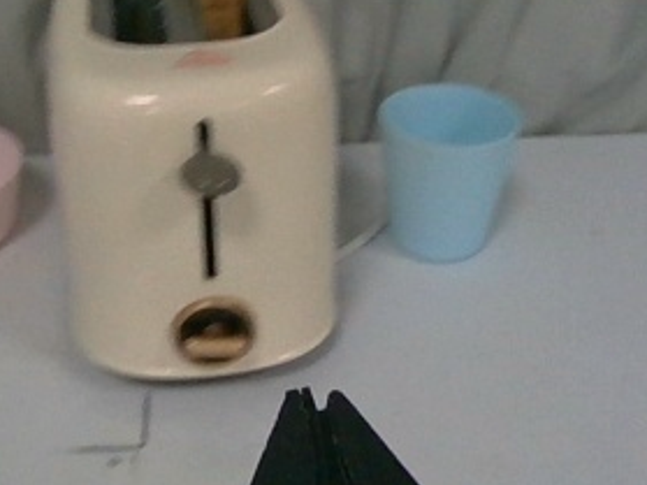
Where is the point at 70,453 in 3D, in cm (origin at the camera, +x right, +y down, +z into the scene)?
(-11.4, 9.5, 40.9)

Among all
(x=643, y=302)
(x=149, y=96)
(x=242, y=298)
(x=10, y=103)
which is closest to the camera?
(x=149, y=96)

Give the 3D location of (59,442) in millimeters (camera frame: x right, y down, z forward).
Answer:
(-121, 91, 415)

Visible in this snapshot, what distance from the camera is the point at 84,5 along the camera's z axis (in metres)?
0.437

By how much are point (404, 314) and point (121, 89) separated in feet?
0.706

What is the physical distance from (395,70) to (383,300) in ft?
0.570

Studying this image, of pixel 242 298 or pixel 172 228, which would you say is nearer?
pixel 172 228

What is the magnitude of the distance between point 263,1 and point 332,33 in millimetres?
148

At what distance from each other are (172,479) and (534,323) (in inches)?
8.55

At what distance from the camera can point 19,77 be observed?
22.75 inches

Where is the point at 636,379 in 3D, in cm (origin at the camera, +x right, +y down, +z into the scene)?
(15.3, 6.7, 48.2)

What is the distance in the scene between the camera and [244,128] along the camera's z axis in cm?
37.6

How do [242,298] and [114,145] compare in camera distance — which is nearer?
[114,145]

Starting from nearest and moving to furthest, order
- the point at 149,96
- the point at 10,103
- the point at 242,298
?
the point at 149,96, the point at 242,298, the point at 10,103

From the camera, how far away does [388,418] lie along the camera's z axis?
44.4cm

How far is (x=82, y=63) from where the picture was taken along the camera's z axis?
15.05 inches

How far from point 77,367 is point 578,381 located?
249 millimetres

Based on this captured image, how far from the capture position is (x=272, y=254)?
0.412 metres

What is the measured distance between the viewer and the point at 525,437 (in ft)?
1.452

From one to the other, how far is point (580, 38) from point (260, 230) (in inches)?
12.67

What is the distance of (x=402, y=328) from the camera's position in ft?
1.645

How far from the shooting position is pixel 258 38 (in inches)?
15.78

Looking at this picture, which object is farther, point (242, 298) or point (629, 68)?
point (629, 68)
